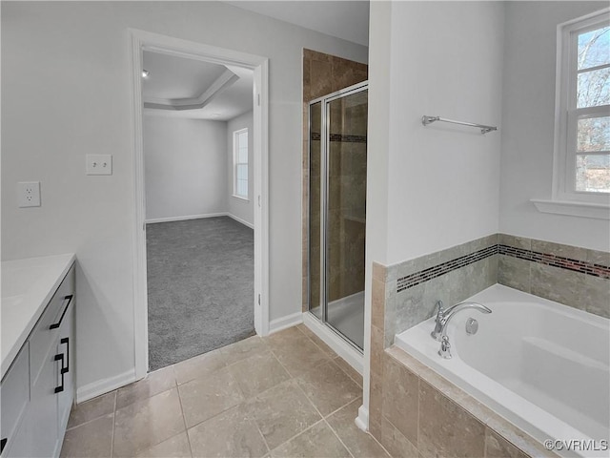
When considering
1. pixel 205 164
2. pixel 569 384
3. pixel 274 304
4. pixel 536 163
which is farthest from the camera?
pixel 205 164

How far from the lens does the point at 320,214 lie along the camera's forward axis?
8.61 feet

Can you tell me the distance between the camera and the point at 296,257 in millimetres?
2631

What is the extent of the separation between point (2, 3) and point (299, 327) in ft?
8.51

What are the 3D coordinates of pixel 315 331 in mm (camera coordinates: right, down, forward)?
(88, 827, 2537)

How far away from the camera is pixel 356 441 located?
155 cm

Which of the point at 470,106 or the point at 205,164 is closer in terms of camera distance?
the point at 470,106

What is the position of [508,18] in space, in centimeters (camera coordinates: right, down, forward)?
(129, -133, 199)

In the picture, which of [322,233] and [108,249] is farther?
[322,233]

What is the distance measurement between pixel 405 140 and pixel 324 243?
1346mm

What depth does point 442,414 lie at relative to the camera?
1.21 metres

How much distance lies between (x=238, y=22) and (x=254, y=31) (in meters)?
0.12

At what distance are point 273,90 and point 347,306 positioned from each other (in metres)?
1.82

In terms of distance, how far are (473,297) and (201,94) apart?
5.60 m

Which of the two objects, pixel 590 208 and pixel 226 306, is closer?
pixel 590 208

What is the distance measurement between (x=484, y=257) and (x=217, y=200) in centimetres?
687

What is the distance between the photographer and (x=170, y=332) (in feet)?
8.30

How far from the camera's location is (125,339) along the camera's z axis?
1925 mm

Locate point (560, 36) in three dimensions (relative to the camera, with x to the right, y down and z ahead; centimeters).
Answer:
(145, -109, 178)

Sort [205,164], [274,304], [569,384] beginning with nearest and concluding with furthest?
[569,384]
[274,304]
[205,164]

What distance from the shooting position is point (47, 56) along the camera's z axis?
1.57 meters

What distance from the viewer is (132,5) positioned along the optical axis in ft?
5.77

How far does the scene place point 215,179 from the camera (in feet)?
25.8
